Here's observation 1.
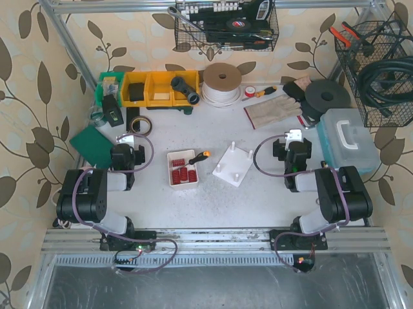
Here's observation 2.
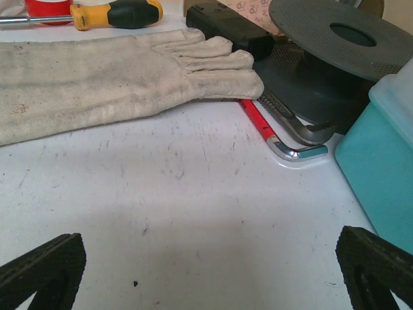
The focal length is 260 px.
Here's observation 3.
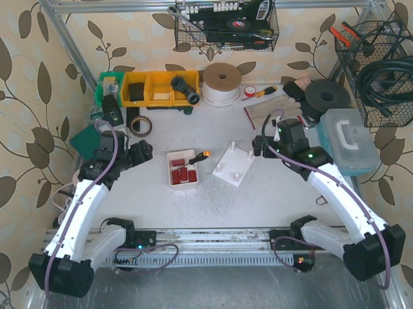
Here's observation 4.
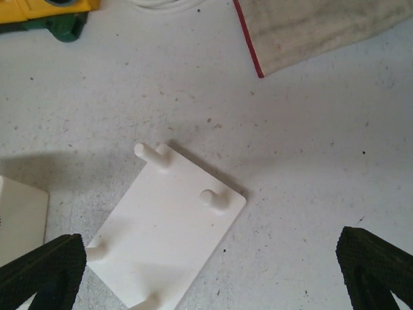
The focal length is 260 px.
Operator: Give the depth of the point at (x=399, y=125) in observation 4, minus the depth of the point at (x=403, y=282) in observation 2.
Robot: 199 mm.
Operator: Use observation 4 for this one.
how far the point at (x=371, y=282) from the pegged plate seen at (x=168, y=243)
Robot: 219 mm.
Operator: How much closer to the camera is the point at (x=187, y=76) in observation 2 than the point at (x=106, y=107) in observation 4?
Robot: 116 mm.
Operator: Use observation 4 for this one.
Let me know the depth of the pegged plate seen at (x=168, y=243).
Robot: 274 mm.
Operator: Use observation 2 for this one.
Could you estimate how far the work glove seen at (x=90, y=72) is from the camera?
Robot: 238 mm.
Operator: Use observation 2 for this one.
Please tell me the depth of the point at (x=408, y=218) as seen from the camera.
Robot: 177 mm.
